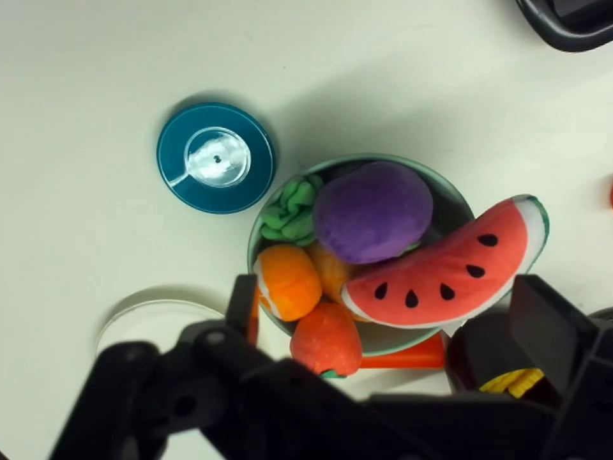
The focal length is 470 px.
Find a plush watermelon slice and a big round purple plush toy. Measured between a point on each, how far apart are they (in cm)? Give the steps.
Plush watermelon slice: at (438, 285), depth ~ 28.8 cm
Big round purple plush toy: at (373, 203), depth ~ 28.1 cm
Offset across the image ~ 6.5 cm
Depth offset = 28.8 - 28.1 = 0.7 cm
Total distance = sqrt(offset across the image**2 + depth offset**2) = sqrt(6.5**2 + 0.7**2) = 6.5 cm
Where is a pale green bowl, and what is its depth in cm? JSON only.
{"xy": [384, 339], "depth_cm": 35.7}
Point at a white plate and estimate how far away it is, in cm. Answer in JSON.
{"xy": [152, 321], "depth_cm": 47.4}
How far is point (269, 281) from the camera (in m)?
0.318
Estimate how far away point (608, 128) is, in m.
0.376
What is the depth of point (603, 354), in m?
0.105
